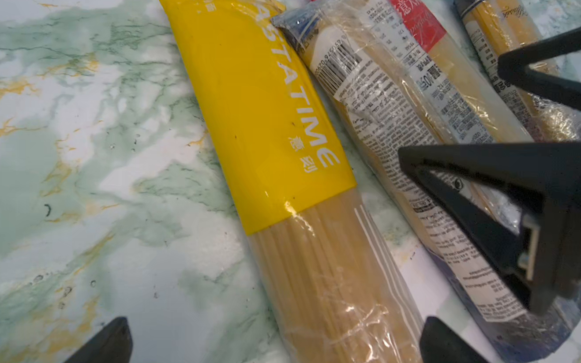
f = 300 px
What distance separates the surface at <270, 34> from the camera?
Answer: 7.3 in.
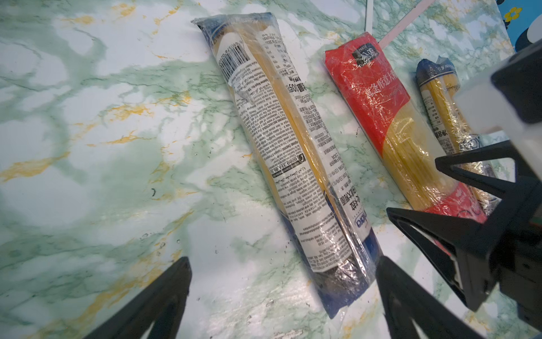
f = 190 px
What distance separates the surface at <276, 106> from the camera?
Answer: 6.5 in.
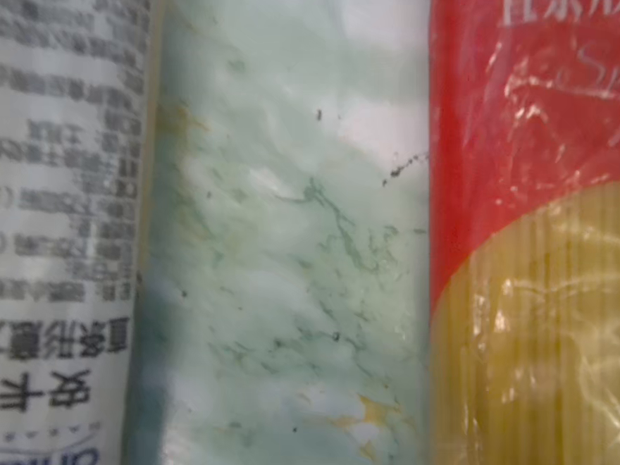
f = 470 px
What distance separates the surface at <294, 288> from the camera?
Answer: 4.9 in.
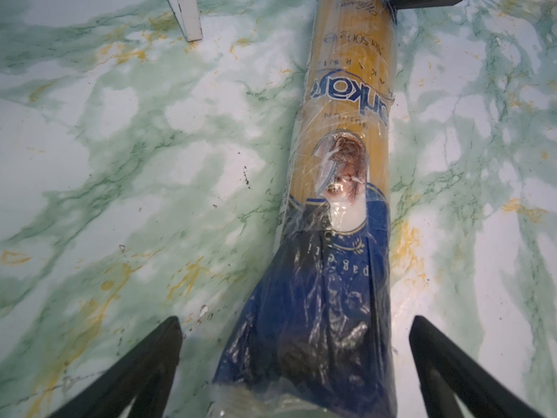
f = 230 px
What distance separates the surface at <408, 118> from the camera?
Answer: 7.0 in.
